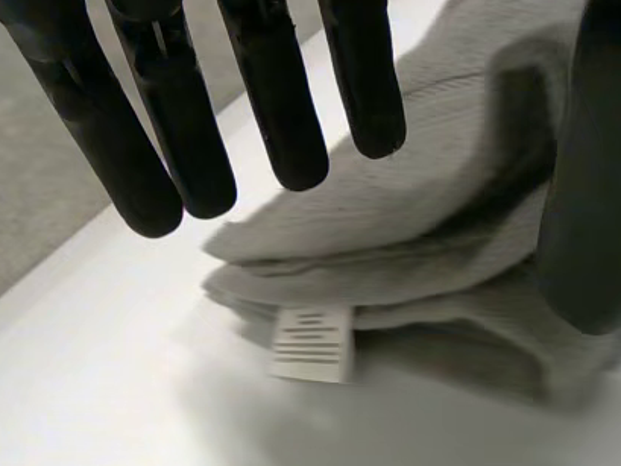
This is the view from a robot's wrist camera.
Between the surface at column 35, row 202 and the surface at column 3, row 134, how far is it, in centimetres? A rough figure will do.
7 centimetres

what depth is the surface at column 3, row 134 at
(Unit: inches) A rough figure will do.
24 inches

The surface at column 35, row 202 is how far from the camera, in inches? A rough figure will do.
25 inches

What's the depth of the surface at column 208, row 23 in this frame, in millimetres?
663 millimetres

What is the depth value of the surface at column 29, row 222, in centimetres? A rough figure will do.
64 centimetres

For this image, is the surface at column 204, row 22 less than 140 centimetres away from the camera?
yes

